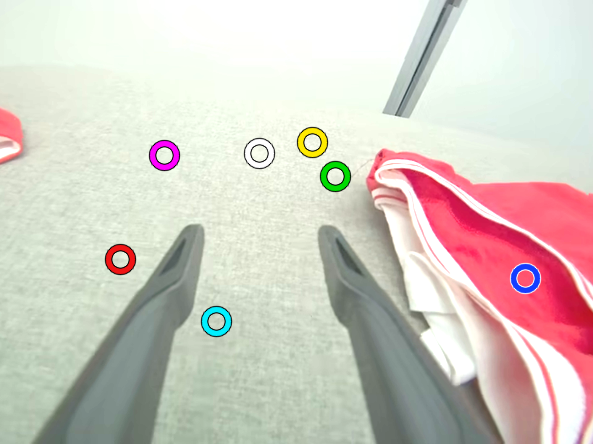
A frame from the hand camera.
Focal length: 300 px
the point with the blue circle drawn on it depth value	17.3 centimetres
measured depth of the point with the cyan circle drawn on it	13.6 centimetres
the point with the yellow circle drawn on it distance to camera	27.2 centimetres
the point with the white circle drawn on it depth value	24.2 centimetres
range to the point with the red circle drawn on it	14.7 centimetres
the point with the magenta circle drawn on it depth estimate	21.7 centimetres
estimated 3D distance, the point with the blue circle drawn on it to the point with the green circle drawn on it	13.3 centimetres
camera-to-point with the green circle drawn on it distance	23.6 centimetres
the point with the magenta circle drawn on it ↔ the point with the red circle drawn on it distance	9.8 centimetres
